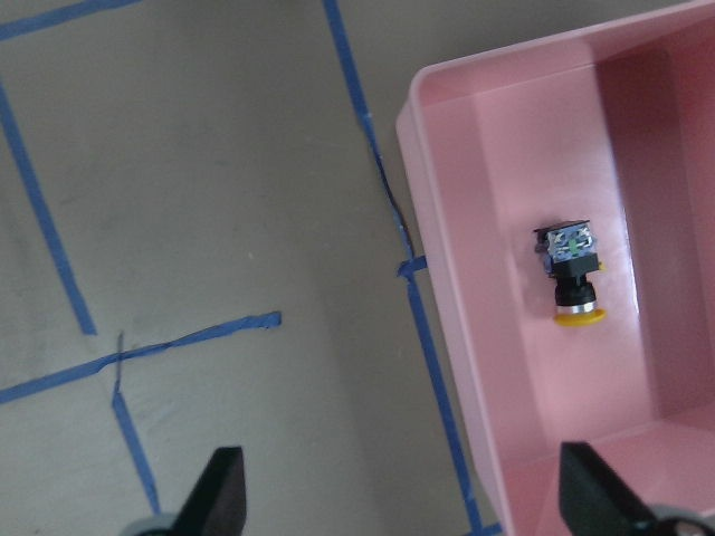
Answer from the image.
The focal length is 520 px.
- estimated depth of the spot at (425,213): 14.4 inches
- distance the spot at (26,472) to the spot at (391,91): 15.6 inches
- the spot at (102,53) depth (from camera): 13.9 inches
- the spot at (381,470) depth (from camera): 16.5 inches
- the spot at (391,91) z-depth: 14.9 inches
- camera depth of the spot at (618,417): 17.1 inches
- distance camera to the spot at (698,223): 16.3 inches
